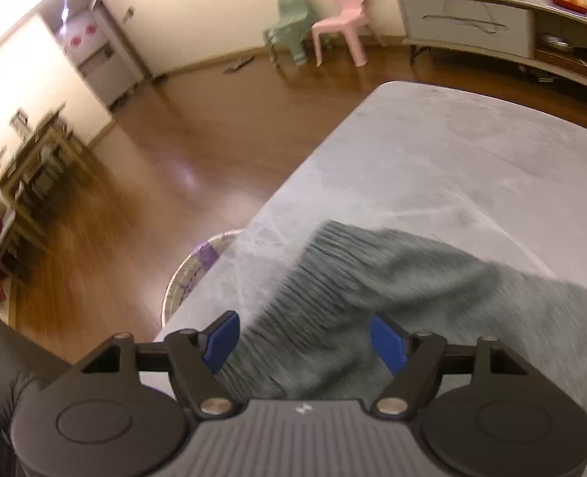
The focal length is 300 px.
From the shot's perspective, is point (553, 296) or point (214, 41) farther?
point (214, 41)

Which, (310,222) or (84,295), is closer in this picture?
(310,222)

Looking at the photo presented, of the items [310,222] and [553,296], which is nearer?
[553,296]

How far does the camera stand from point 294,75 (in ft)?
5.627

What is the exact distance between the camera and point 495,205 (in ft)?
0.618

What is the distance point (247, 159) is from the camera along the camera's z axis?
129.3cm

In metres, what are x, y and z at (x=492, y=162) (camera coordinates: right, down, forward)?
(0.173, -0.070, 0.214)

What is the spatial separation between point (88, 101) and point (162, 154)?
2.280 m

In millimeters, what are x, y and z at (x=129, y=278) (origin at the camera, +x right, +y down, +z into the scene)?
(-706, 164, 1138)

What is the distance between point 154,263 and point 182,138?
988 mm

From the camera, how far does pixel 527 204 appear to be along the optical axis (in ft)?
0.580

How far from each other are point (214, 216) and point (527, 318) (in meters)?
1.102

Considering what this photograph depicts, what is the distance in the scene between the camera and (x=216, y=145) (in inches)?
59.09

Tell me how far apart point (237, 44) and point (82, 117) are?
6.925 ft

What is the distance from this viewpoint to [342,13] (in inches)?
59.89

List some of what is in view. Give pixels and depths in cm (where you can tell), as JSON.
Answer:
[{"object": "grey garment", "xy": [403, 298]}, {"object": "ribbed waistband", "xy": [323, 282]}, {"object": "pink chair", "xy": [343, 18], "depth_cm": 144.3}, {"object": "polished wooden floor", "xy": [152, 171], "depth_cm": 166.2}]

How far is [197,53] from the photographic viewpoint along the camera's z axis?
274.4cm

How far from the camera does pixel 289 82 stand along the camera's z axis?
1667 millimetres
